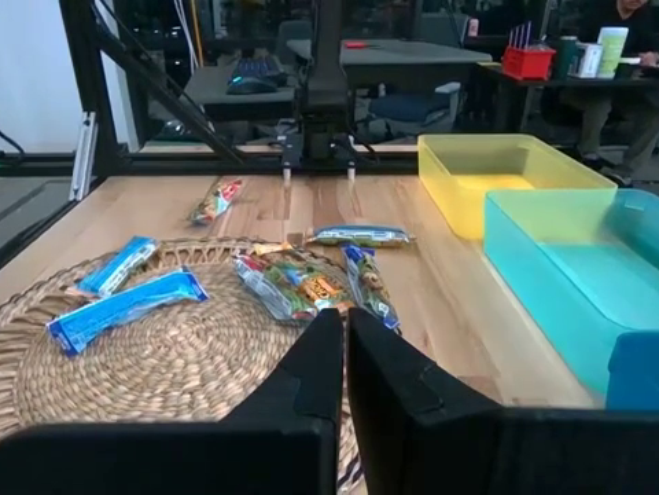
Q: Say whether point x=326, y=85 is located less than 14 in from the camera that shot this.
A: no
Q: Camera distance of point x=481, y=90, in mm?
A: approximately 2632 mm
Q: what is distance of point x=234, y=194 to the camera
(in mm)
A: approximately 669 mm
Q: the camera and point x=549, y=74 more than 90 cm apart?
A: yes
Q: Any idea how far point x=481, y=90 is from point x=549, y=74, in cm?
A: approximately 52.2 cm
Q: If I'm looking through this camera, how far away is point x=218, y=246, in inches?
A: approximately 19.3 in
